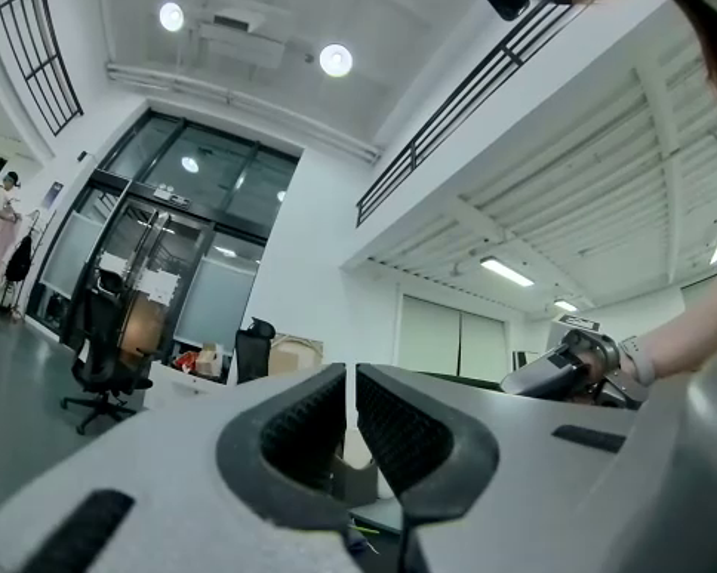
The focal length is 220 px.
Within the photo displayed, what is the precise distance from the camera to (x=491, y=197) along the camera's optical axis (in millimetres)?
1926

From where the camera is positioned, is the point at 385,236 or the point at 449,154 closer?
the point at 449,154

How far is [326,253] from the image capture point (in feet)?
11.17

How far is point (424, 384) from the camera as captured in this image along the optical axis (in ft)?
0.29

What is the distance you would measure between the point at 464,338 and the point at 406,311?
1.58m

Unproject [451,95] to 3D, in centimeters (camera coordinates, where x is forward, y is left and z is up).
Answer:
(190.6, -109.0, 215.0)

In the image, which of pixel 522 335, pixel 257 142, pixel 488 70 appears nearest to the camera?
pixel 488 70

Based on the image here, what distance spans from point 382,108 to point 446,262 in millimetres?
2987

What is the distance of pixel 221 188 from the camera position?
3161 mm

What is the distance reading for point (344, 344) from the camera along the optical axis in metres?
3.26

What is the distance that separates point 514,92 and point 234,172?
407.5cm

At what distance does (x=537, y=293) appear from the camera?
3.91 metres

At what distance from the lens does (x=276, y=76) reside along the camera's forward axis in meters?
2.82

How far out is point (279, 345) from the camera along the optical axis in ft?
9.31

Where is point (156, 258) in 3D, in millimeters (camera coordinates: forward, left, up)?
(2587, 2969, 328)

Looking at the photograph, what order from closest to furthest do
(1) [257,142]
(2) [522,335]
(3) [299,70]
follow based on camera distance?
(3) [299,70] < (1) [257,142] < (2) [522,335]

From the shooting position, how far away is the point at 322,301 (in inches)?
127.71

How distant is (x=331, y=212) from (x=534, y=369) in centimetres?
368.1

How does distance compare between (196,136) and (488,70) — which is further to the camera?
(196,136)

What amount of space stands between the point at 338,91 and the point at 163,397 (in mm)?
5095

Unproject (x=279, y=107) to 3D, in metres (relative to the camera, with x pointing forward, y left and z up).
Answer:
(3.038, 1.396, 3.111)

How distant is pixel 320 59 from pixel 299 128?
127.0 cm

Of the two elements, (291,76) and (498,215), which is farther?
(291,76)
